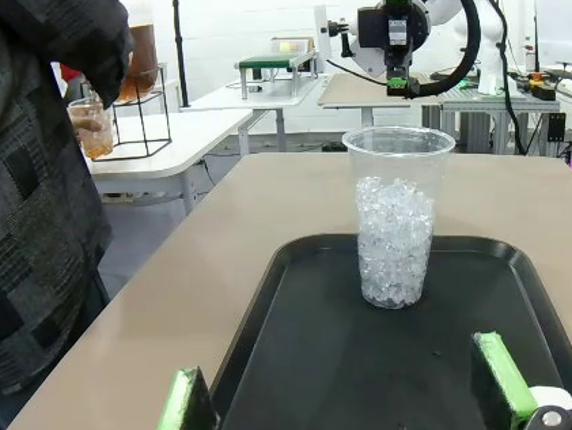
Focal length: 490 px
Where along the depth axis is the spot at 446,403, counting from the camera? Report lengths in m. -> It's about 0.312 m away.
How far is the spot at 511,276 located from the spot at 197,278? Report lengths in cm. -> 32.1 cm or so.
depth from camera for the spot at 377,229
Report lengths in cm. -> It's about 39.4 cm away.
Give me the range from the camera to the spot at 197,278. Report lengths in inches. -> Maybe 19.7 in.
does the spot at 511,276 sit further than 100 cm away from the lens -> No
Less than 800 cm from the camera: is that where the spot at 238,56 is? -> Yes
